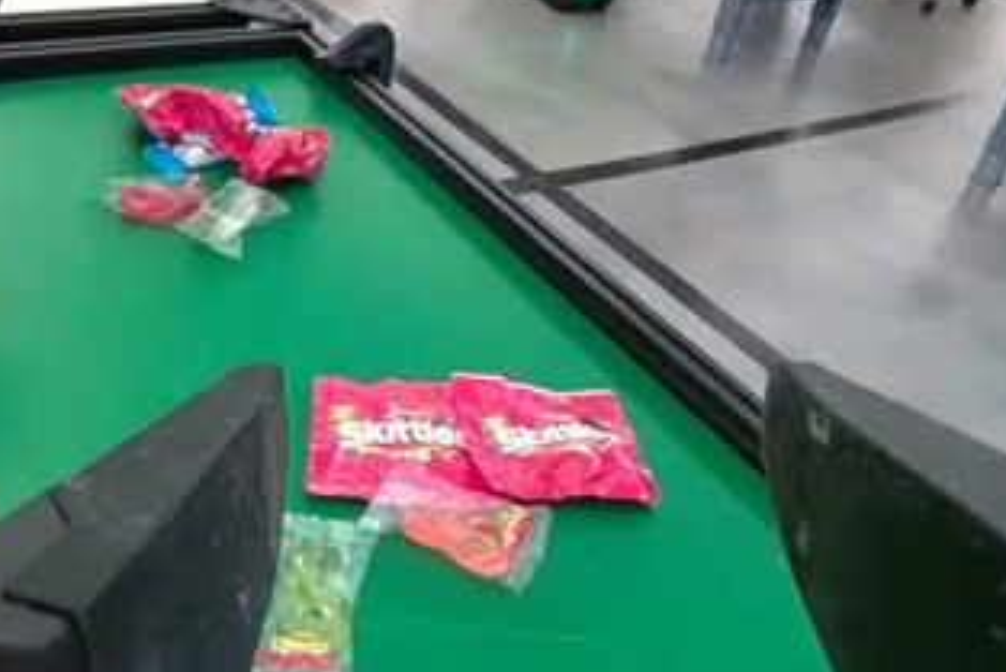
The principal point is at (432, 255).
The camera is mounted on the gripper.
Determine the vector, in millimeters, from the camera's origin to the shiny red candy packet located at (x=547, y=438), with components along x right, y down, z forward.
(54, 85, 456)

